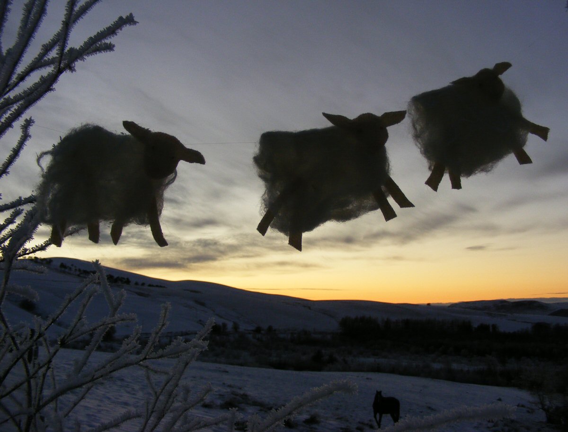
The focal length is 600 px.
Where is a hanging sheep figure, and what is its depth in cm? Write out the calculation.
Pixel: (110, 179)
Opposite edges: (37, 202), (200, 153)
Size in pixels = √((200 − 37)² + (202 − 153)²) = 170 px
Real size ≈ 12.0 cm
Distance from the camera = focal length × real size / size in pixels = 600 × 12.0 / 170 = 42.4 cm
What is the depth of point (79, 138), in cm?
42.5
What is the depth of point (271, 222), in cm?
40.6
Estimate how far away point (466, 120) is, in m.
0.42
